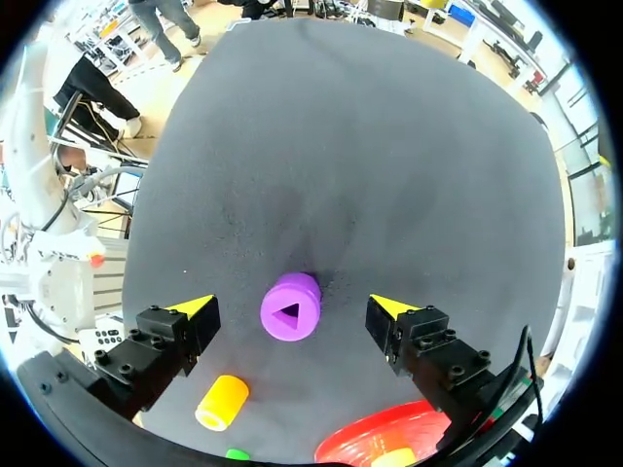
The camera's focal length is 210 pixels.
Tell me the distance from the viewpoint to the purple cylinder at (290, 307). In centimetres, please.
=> Its depth is about 9.6 centimetres.
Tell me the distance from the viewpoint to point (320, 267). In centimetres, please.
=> Its depth is about 14.4 centimetres.
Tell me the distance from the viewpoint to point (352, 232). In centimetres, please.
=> Its depth is about 14.5 centimetres.
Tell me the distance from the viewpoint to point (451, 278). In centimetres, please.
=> Its depth is about 13.1 centimetres.
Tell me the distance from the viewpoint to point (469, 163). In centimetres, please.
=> Its depth is about 13.8 centimetres.
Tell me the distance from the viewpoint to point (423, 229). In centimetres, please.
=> Its depth is about 13.9 centimetres.
